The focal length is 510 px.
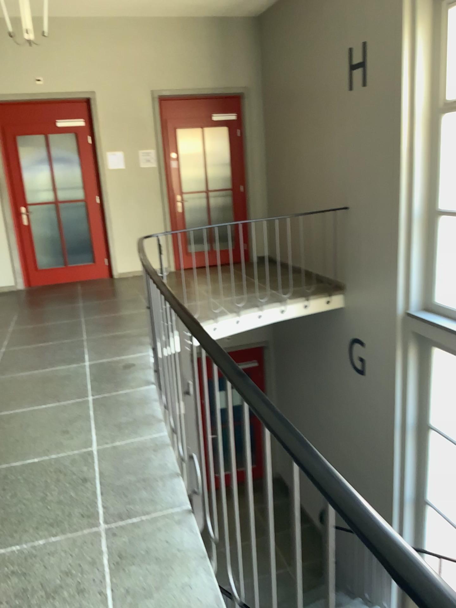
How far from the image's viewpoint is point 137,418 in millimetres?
3051

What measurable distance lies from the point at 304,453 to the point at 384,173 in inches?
165

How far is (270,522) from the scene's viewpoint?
1.16m

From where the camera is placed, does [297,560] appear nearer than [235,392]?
Yes

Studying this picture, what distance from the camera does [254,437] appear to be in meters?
1.22

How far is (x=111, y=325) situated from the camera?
16.2 ft

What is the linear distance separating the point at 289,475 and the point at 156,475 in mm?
1616

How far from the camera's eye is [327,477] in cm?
84

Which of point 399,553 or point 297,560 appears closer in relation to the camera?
point 399,553

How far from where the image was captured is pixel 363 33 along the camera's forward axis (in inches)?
183

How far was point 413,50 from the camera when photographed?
4219 millimetres

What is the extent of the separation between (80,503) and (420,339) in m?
3.40

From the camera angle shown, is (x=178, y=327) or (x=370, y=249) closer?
(x=178, y=327)

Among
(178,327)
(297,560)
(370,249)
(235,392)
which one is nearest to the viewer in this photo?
(297,560)

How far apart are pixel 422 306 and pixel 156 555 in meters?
3.58

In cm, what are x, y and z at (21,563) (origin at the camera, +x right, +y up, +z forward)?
(-80, -100, 195)

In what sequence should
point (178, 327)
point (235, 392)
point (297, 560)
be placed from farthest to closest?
point (178, 327), point (235, 392), point (297, 560)

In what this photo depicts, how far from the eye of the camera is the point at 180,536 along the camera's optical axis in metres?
2.05

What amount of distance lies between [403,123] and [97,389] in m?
3.31

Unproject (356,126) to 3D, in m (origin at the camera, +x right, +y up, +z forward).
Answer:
(1.24, 1.71, 4.95)

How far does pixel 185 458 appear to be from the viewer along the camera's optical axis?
2258 millimetres

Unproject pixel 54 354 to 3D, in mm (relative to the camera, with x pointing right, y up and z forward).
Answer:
(-1454, -431, 4254)

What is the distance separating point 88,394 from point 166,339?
4.75ft
